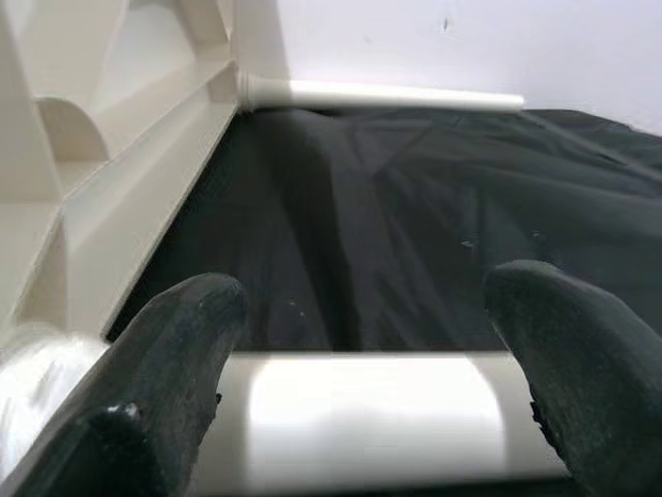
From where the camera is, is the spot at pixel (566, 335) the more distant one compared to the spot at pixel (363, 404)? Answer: no
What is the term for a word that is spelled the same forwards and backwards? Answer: A palindrome
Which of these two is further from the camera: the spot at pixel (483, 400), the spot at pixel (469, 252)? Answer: the spot at pixel (469, 252)
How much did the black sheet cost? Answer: The price of the black sheet cannot be determined from the photo.
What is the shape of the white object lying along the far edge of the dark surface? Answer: It is long, straight and cylindrical, like a tube.
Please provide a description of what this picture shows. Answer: Two dark gripper fingers are positioned in front of a white, rounded object, with a wrinkled black sheet beyond them, a white tube at the far edge, a pale ribbed structure on the left and a white wall behind.
